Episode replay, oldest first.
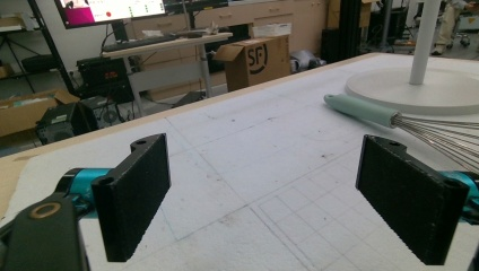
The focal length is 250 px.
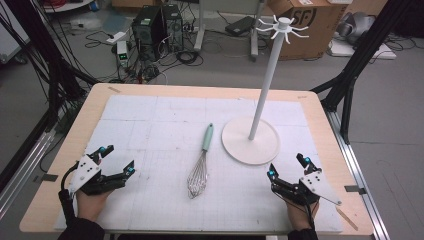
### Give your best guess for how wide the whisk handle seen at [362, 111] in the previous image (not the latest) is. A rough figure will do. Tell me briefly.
roughly 25mm

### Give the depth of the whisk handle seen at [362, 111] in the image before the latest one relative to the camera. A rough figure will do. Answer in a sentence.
Its depth is about 314mm.

